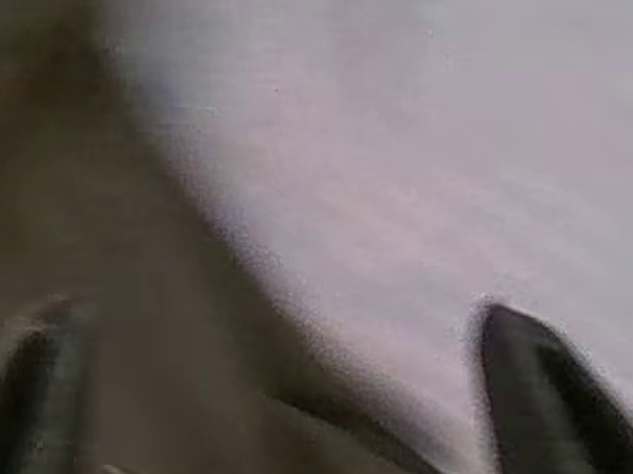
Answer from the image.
How long would a straight line from point (595, 83) to point (632, 233) be, in cm?
Answer:
2.8 cm
Please estimate how far point (397, 85) lies from point (154, 177). Measure in cm.
Answer:
4.5 cm
what is distance of point (595, 83) to the camera
Measure in cm.
Answer:
17.8 cm
